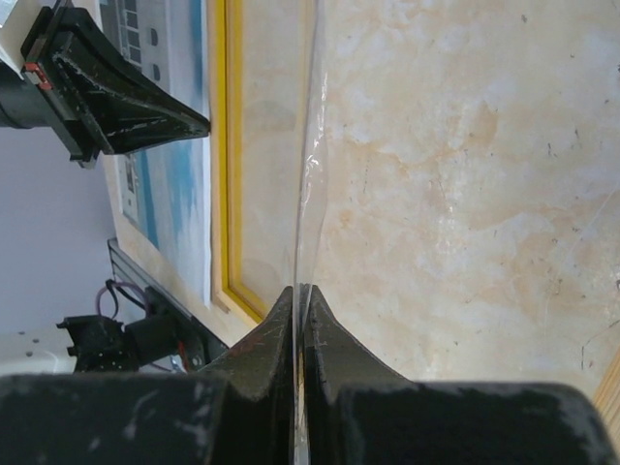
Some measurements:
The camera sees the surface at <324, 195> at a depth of 296 mm.
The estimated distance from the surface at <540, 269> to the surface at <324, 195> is 149 mm.
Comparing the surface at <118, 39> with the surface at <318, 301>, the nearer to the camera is the surface at <318, 301>.
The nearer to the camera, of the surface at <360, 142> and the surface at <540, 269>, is the surface at <540, 269>.
